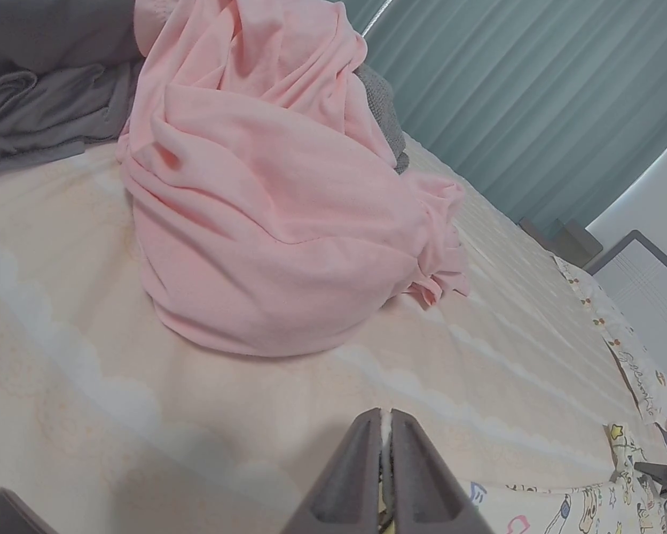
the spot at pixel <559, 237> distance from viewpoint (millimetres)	1318
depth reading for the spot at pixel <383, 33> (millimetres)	986
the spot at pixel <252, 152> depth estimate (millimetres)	114
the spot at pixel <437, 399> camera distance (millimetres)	153
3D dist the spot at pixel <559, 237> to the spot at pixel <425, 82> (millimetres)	1194
